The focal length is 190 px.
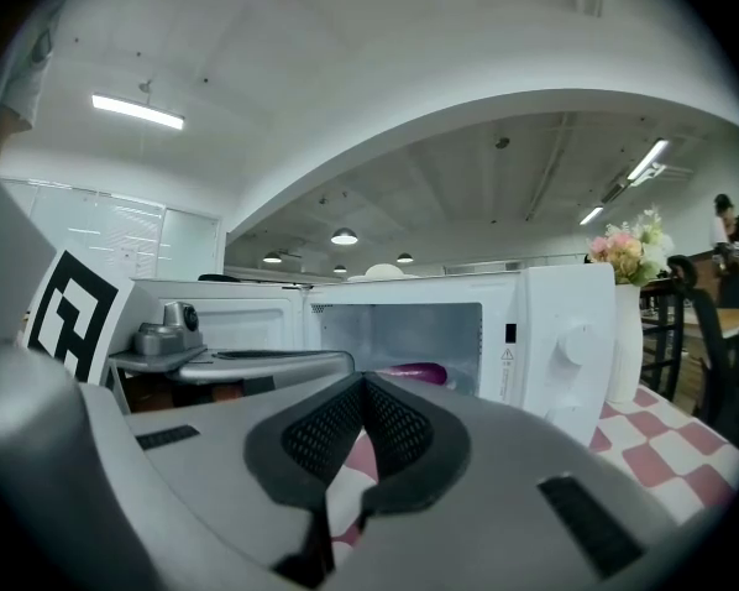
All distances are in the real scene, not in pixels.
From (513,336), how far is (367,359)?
0.402 meters

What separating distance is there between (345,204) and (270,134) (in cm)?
196.7

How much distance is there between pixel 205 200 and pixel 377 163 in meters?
2.788

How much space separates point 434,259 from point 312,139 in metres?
4.150

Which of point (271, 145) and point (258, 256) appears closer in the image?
point (271, 145)

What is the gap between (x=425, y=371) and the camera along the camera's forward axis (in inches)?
12.44

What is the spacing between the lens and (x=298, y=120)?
1544 millimetres

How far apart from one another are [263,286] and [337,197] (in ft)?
11.831

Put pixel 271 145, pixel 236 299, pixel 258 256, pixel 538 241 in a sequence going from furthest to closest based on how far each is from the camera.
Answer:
pixel 258 256 > pixel 538 241 > pixel 271 145 > pixel 236 299

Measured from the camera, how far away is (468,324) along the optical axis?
1.395 ft

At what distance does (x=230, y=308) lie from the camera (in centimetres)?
23.0

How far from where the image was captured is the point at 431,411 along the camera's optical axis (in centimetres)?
6.7

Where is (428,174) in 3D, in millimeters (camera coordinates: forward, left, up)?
(2667, -985, 1997)

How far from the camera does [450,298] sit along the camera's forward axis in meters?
0.215

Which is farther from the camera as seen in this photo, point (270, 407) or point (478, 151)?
point (478, 151)

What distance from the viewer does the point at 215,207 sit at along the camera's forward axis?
7.475ft

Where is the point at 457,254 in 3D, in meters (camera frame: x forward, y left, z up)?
(4.540, -2.324, 1.070)

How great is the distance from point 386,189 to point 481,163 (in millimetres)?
1691

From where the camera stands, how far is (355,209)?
3757 mm

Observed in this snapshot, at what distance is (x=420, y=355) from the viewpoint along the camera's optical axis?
49.7 centimetres

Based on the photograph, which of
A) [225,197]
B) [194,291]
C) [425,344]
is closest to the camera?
[194,291]

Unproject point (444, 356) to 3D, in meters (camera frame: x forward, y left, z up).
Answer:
(0.463, -0.196, -0.163)

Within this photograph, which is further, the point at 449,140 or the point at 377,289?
the point at 449,140
